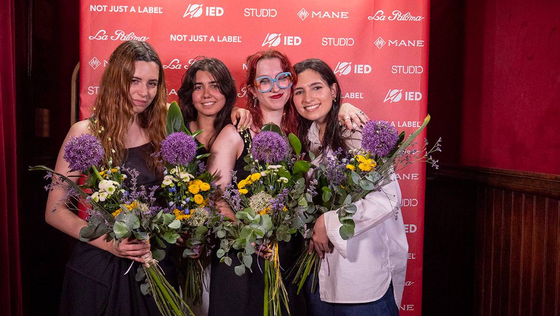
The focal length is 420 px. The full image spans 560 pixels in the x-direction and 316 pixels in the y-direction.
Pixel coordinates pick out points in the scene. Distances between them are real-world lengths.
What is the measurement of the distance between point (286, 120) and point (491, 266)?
173 centimetres

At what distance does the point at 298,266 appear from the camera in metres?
1.87

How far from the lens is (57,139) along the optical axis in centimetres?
327

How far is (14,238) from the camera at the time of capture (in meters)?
2.51

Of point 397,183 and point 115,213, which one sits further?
point 397,183

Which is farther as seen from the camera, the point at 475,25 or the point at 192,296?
the point at 475,25

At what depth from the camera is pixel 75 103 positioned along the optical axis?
318 centimetres

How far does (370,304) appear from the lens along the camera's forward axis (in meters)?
1.82

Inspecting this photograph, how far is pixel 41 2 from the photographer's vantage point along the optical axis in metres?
3.09

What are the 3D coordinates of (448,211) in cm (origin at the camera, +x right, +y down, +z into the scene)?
(127, 40, 319)

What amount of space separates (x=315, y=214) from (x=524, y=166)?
4.85 ft

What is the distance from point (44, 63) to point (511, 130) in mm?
3259

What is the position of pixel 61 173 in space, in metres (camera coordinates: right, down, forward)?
(-0.90, 0.06, 1.75)

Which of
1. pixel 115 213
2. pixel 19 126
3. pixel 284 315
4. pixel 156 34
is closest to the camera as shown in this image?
pixel 115 213

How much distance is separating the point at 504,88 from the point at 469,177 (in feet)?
2.15

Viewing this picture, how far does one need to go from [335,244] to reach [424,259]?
6.30 ft

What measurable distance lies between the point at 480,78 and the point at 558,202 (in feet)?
3.76

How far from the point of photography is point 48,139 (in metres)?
3.22

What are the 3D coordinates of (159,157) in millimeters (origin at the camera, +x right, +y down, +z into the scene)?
(-548, -1, 1910)

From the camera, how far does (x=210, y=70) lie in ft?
7.35

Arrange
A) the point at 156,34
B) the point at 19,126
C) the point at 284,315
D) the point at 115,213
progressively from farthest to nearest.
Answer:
the point at 19,126 → the point at 156,34 → the point at 284,315 → the point at 115,213

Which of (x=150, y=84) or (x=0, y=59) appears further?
(x=0, y=59)

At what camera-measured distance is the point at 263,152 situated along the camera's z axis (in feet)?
5.29
